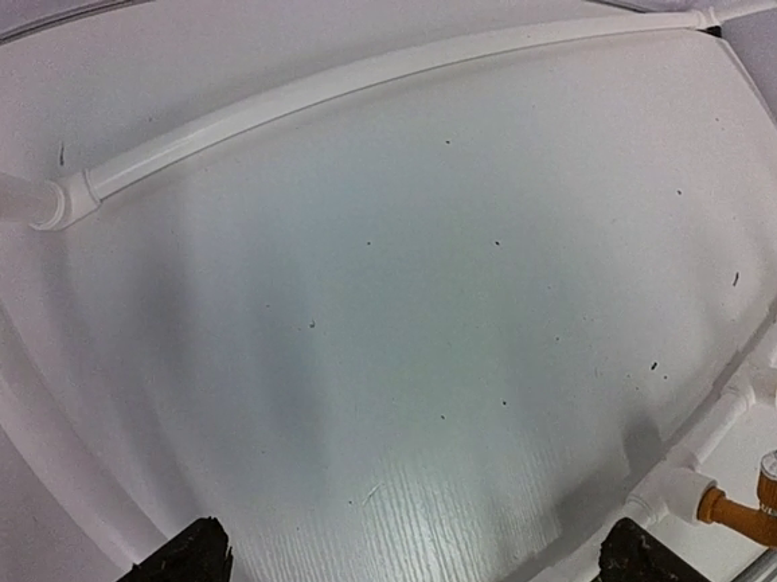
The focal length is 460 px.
Only counting the approach direction, the golden-orange faucet seen at [773, 497] is forward of the fingertip plane by 3.1 in.
In the left-right direction, the golden-orange faucet seen at [773, 497] is displaced from the claw by 8.6 in right.
